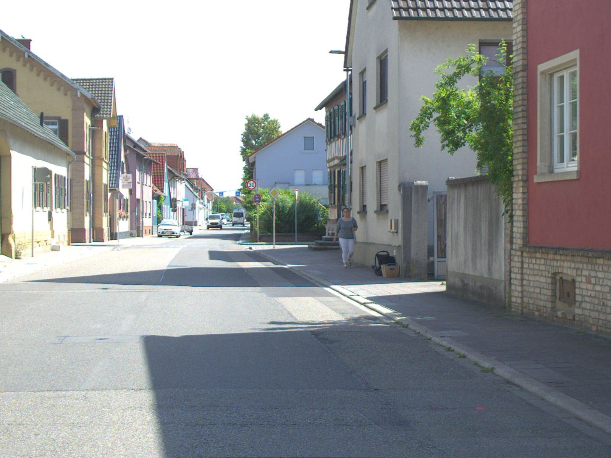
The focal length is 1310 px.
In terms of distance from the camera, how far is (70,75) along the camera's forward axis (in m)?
72.3

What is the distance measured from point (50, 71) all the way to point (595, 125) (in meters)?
59.7

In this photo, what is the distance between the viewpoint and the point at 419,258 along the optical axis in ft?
95.3

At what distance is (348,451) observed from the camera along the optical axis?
841 centimetres

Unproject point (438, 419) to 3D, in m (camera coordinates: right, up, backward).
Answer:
(0.99, -1.41, -9.80)

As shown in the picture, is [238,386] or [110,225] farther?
[110,225]

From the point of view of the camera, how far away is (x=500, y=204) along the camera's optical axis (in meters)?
20.6

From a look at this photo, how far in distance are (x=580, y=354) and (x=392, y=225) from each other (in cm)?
1924

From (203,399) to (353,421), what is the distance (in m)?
1.50

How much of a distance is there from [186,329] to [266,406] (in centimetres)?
669

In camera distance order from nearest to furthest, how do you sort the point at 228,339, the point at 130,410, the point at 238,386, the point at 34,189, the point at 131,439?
1. the point at 131,439
2. the point at 130,410
3. the point at 238,386
4. the point at 228,339
5. the point at 34,189

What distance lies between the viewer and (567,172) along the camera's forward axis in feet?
57.8

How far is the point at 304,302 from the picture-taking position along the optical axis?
22003 millimetres

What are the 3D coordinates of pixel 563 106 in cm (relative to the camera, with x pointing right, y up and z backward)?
(347, 164, -1765)

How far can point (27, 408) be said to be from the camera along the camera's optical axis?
10027 mm

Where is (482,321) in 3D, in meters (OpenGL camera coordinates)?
(2.41, -1.25, -17.88)

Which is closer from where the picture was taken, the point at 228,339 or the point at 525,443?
the point at 525,443

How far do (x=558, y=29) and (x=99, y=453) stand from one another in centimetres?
1094

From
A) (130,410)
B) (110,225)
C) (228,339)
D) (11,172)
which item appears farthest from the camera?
(110,225)

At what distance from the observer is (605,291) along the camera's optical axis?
1530 cm

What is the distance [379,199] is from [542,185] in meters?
17.2

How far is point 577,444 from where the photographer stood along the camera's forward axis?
8.79 m

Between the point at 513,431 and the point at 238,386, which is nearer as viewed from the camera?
the point at 513,431
